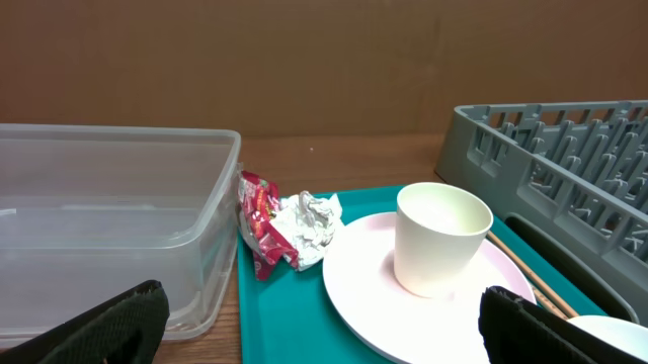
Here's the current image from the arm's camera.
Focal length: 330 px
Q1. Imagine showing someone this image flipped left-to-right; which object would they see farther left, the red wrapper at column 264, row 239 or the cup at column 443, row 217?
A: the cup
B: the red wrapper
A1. A

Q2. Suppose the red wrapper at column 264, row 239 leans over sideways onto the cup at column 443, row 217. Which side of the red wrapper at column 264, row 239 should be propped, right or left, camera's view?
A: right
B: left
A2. A

